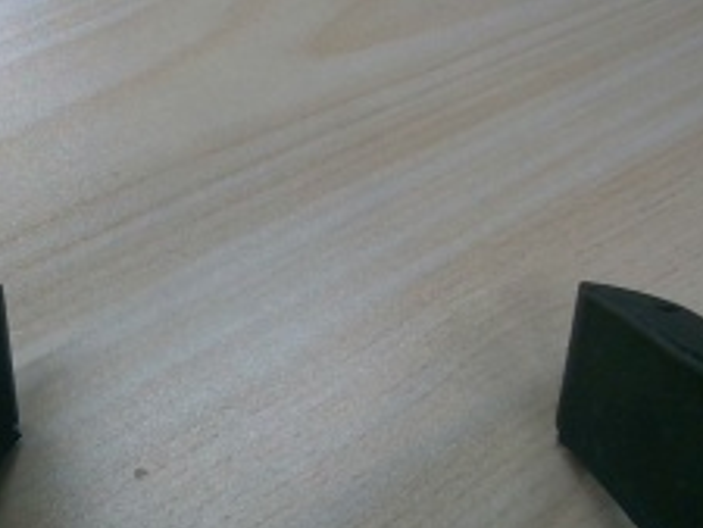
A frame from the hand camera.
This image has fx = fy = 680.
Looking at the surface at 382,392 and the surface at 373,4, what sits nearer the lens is the surface at 382,392.
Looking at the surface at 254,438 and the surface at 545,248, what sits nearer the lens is the surface at 254,438.
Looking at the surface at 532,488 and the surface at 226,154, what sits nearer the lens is the surface at 532,488.
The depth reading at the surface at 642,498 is 8.4 centimetres.
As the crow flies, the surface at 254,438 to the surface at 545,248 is 6.1 centimetres.
